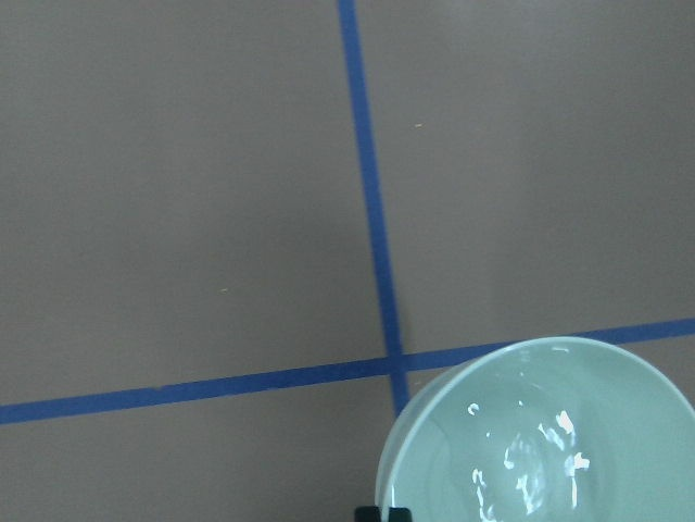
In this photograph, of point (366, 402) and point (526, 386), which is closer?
point (526, 386)

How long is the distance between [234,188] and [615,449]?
228 mm

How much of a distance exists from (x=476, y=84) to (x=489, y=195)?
0.066m

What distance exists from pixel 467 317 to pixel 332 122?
0.451 feet

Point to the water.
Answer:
(531, 468)

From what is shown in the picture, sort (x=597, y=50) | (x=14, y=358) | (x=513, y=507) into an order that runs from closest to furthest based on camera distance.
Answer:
1. (x=513, y=507)
2. (x=14, y=358)
3. (x=597, y=50)

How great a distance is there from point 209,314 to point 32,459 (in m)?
0.124

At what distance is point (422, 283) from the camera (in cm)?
29.3

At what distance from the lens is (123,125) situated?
0.926ft

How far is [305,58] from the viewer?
0.291 m

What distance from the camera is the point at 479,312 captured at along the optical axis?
29.5cm

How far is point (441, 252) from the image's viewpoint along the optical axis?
0.966 feet

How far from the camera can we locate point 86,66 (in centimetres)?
28.1

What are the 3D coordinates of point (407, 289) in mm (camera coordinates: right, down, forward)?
(35, 15, 293)

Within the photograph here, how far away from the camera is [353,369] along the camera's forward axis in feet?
0.950

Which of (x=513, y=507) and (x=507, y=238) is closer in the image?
(x=513, y=507)

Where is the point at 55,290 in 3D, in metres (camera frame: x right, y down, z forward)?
(-0.161, 0.015, 0.278)

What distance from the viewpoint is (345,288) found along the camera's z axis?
29.0cm

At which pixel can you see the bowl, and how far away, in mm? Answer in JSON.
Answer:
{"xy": [564, 413], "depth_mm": 226}
